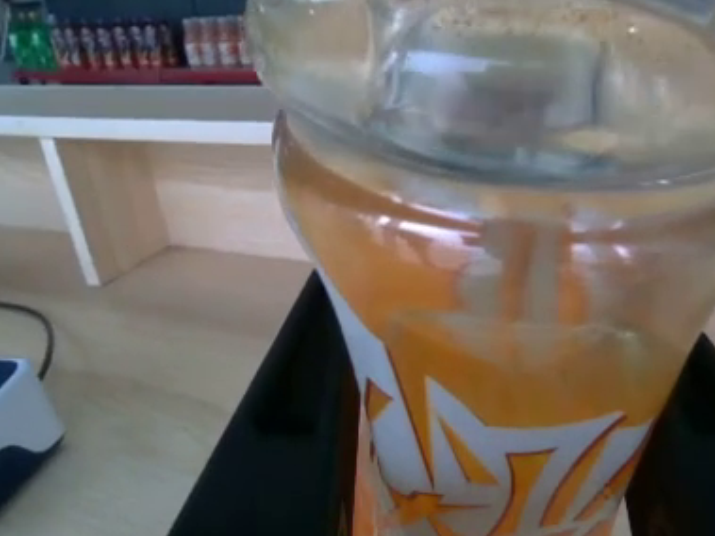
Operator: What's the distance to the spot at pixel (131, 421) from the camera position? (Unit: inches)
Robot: The camera is 15.2 in from the spot at pixel (131, 421).
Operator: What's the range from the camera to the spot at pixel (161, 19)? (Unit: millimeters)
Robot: The depth is 2291 mm.
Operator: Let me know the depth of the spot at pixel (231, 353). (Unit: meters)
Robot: I'd estimate 0.441 m.
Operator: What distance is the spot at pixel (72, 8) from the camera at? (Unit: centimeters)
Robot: I'd say 241.3 cm.
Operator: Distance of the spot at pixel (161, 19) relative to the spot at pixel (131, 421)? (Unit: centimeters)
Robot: Around 220.5 cm, point to point.
